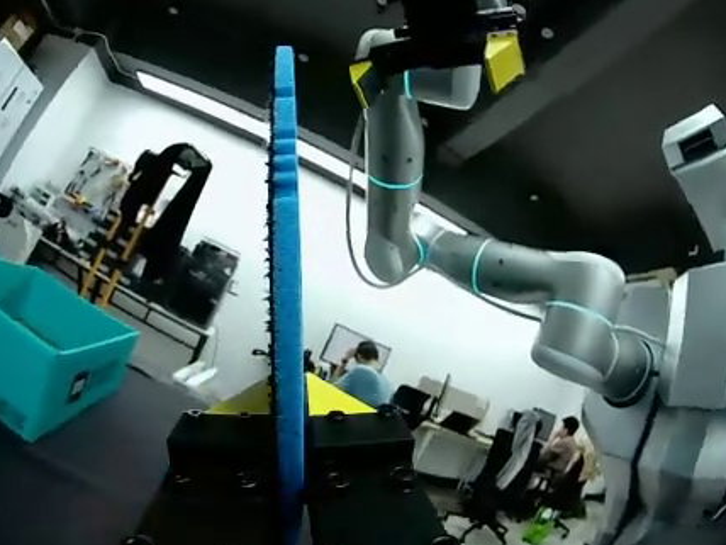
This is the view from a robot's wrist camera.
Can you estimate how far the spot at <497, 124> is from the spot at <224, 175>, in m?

2.454 meters

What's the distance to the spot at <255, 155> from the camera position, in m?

3.228 meters

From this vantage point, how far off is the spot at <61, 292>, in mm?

561 millimeters

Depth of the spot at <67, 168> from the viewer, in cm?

254.9 centimeters

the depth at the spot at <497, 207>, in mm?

3598 millimeters

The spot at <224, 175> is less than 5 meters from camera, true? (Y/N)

Y

